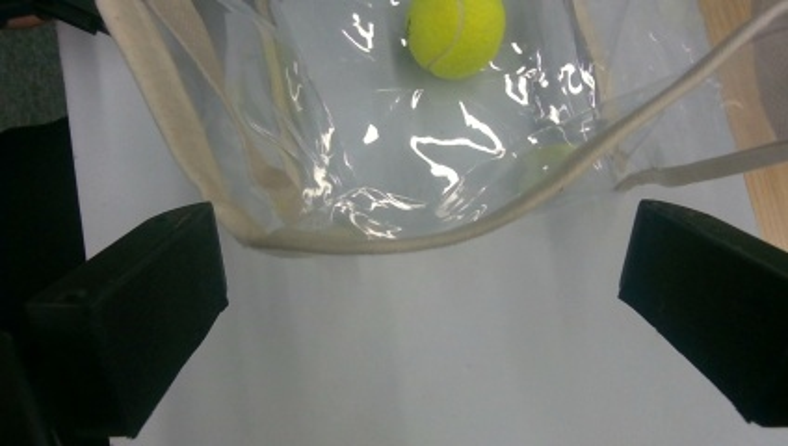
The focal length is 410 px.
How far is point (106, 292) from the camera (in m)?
0.06
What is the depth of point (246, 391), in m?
0.28
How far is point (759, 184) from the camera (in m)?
0.31
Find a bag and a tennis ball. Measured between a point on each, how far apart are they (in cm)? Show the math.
Bag: at (348, 155), depth ≈ 30.0 cm
Tennis ball: at (456, 26), depth ≈ 25.2 cm
Difference in the image plane ≈ 10.3 cm
Depth difference = 30.0 - 25.2 = 4.8 cm
Straight-line distance = √(difference in the image plane² + depth difference²) = √(10.3² + 4.8²) = 11.4 cm
